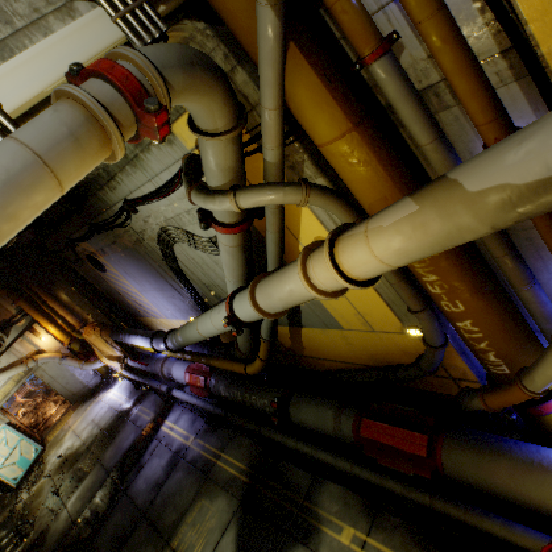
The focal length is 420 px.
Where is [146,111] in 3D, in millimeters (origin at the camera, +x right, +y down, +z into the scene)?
(-930, -1184, 2857)

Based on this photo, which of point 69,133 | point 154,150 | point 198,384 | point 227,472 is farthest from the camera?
point 198,384

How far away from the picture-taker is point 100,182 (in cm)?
854

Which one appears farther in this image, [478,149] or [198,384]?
[198,384]

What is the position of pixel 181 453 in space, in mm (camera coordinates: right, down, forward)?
(-2599, 4713, 11702)

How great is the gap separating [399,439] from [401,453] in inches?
9.2

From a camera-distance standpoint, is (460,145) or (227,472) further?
(227,472)

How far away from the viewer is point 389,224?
10.8 ft

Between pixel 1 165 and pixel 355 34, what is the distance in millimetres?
2910

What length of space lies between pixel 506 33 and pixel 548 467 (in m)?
4.85

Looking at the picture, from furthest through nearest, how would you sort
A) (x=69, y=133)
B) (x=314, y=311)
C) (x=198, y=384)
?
(x=198, y=384) → (x=314, y=311) → (x=69, y=133)

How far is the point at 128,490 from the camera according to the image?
12.1 m

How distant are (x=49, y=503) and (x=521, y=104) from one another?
17139 millimetres

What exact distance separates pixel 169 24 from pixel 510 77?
123 inches

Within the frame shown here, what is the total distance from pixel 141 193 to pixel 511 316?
6318 mm

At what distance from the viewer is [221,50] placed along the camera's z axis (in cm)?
423

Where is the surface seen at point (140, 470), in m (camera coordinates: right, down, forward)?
(-3.92, 5.49, 12.38)

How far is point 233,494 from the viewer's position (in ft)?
31.0

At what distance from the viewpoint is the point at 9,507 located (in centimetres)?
1602

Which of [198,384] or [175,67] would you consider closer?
[175,67]

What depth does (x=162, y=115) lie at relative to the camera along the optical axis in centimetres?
291

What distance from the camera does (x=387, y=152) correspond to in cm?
412

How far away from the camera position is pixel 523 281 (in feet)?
15.4
